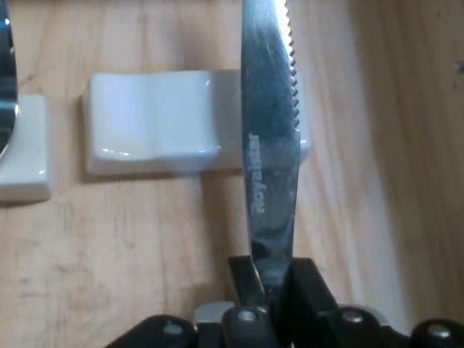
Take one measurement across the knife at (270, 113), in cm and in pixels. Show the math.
True size ≈ 1.5 cm
Edges: (242, 114), (297, 113)
Size in pixels = √((297 − 242)² + (114 − 113)²) = 55 px
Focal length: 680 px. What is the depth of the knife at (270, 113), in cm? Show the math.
Depth = focal length × true size ÷ size in pixels = 680 × 1.5 ÷ 55 = 18.5 cm
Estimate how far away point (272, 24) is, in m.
0.18
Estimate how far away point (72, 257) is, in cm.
22.0
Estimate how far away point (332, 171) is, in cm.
23.9
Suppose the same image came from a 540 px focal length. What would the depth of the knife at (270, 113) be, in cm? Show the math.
Depth = focal length × true size ÷ size in pixels = 540 × 1.5 ÷ 55 = 14.7 cm
